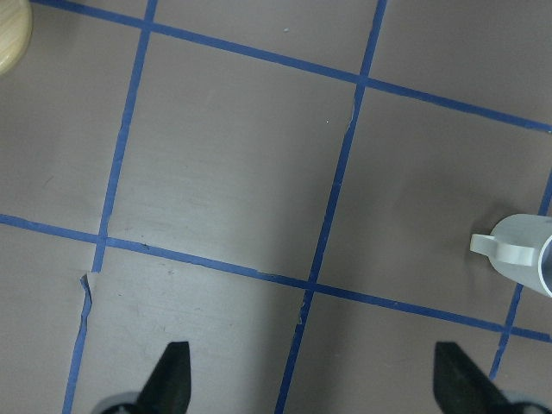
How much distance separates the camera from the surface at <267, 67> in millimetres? 437 millimeters
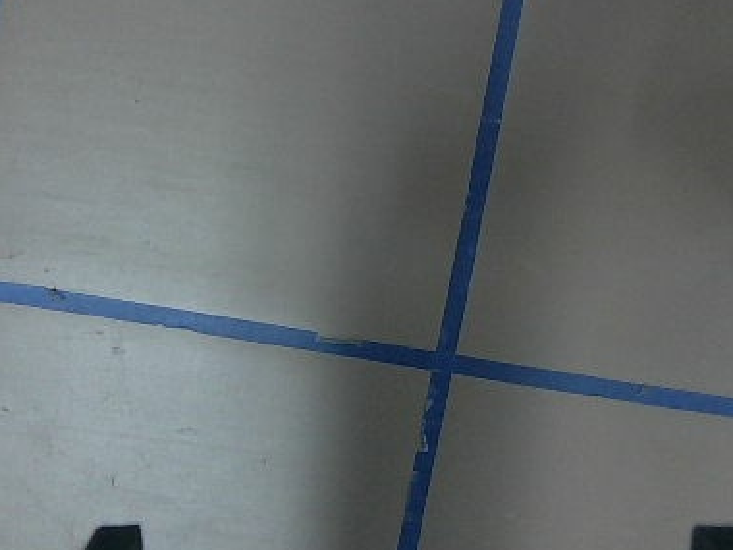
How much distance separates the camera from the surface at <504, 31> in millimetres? 421 millimeters
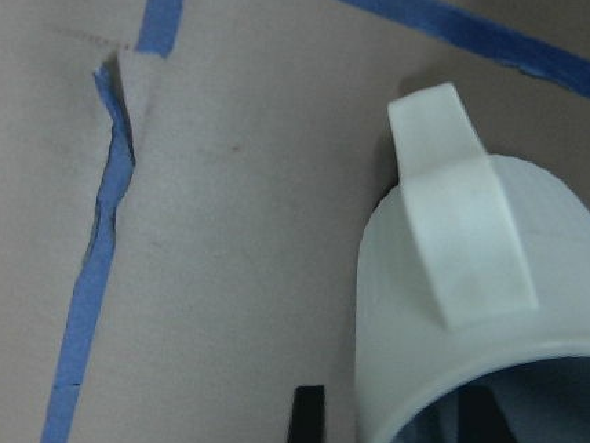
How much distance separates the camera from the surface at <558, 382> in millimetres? 198 millimeters
